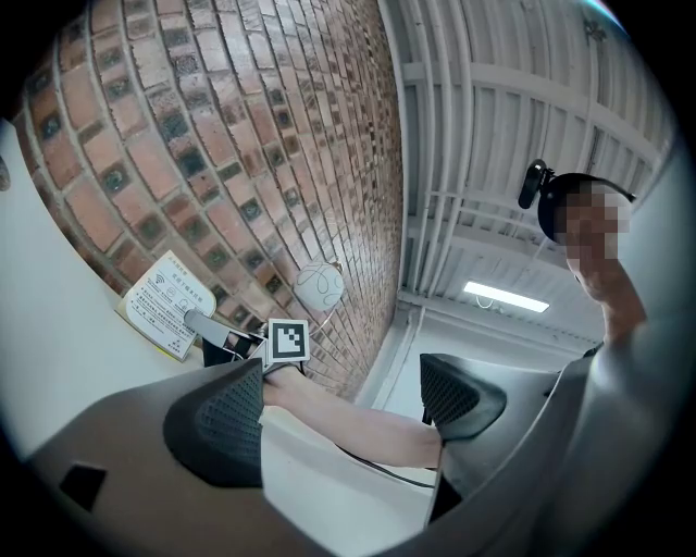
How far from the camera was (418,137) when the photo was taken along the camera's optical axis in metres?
1.386

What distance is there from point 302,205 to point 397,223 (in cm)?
124.3

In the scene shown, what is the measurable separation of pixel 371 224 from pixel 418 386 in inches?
112.65

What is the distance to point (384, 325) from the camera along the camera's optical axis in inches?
97.84

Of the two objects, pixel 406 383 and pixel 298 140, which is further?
pixel 406 383

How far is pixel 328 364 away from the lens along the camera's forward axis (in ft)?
3.141

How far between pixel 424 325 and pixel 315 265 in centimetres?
328.0

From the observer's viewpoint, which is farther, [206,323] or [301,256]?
[301,256]

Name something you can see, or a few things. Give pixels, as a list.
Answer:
- card stand [163, 307]

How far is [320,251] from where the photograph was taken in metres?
0.588

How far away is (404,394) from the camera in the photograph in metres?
2.326

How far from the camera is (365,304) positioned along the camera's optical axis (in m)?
1.264

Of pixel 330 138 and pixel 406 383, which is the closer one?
pixel 330 138

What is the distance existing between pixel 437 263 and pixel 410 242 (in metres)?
0.569

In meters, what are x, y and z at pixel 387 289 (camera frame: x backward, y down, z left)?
(-1.878, 0.178, -0.523)

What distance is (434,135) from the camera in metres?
0.991

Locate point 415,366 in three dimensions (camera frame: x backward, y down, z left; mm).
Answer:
(-2573, 1635, -1303)

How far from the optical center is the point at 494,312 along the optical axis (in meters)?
2.363
